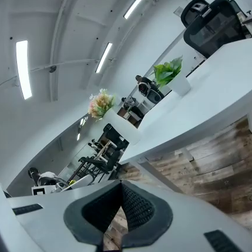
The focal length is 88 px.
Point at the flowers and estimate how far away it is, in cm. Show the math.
Position in the image: (102, 103)
Edge pixels: (90, 114), (109, 94)
Span in pixels = √((109 - 90)² + (114 - 94)²) = 28 px
True span ≈ 15.1 cm
Distance from the camera = focal length · true span / span in pixels = 88 · 15.1 / 28 = 47.5 cm
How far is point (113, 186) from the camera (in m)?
0.091
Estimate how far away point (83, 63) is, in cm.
257.2
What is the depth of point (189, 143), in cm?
24.3
